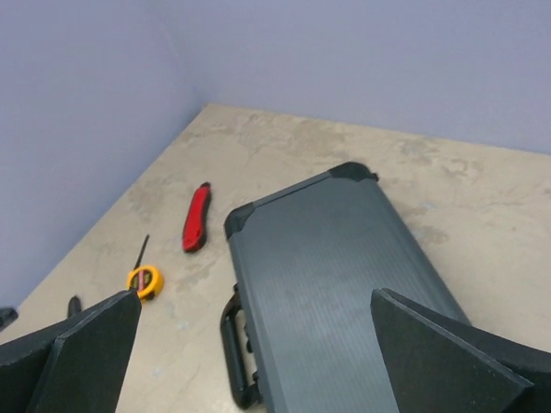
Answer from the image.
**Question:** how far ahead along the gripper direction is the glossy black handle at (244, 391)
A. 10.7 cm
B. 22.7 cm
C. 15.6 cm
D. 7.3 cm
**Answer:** A. 10.7 cm

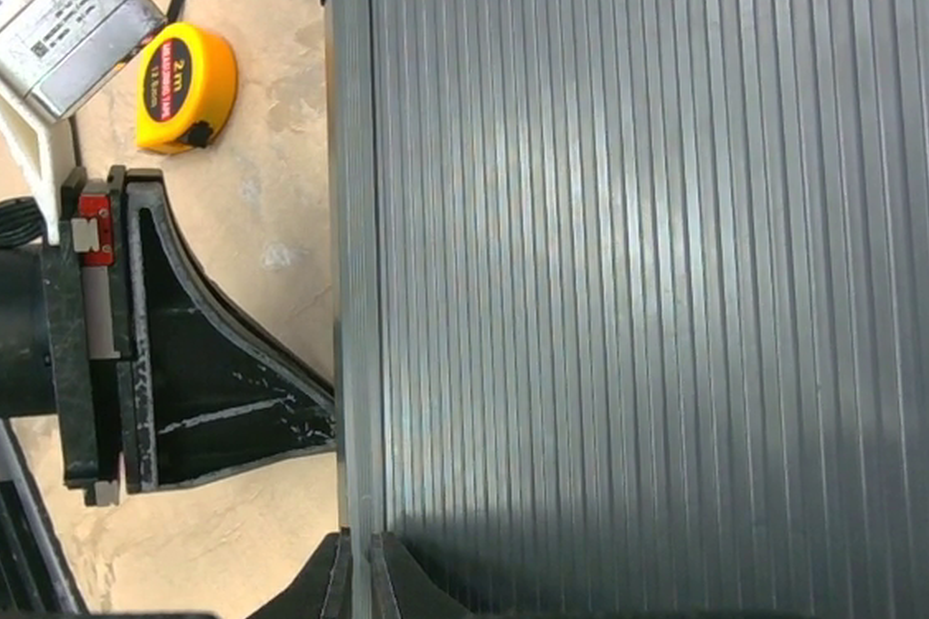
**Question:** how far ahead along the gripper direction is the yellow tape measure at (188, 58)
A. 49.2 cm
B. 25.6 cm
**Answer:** B. 25.6 cm

